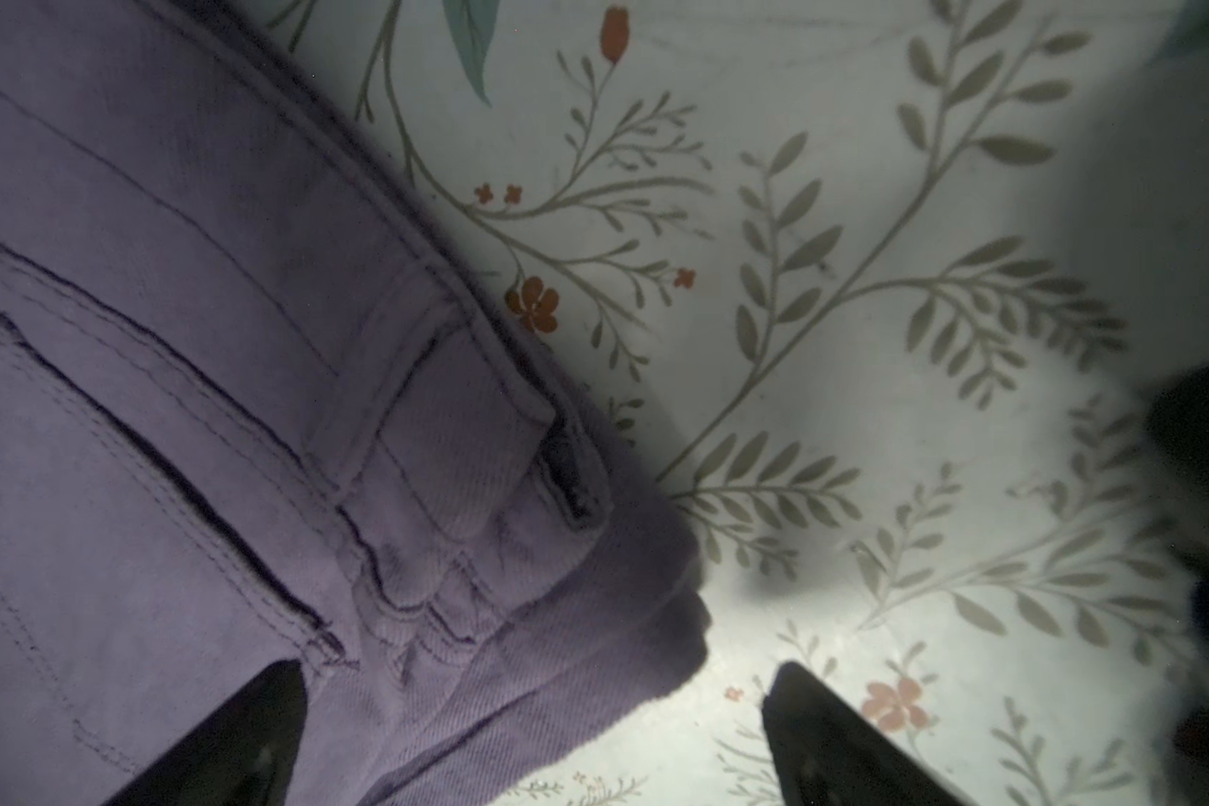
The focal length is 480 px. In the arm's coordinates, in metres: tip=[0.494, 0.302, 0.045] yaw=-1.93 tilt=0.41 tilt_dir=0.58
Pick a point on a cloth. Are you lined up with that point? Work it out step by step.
Cloth: pixel (231, 452)
Spot straight below the gripper: (545, 658)
Offset right in the picture ≈ -0.077 m
Offset up in the picture ≈ 0.037 m
Picture right, in the arm's axes = (cos(yaw), sin(yaw)) = (cos(-1.93), sin(-1.93)) = (-0.352, -0.936)
Picture up, in the arm's axes = (-sin(yaw), cos(yaw)) = (0.936, -0.352)
Move = offset right × picture right + offset up × picture up = -0.077 × (-0.352, -0.936) + 0.037 × (0.936, -0.352) = (0.062, 0.059) m
New position = tip + move = (0.494, 0.302) + (0.062, 0.059) = (0.556, 0.361) m
Distance to move = √(0.062² + 0.059²) = 0.086 m
Lined up (within 0.02 m)? 0.086 ≥ 0.02, so no
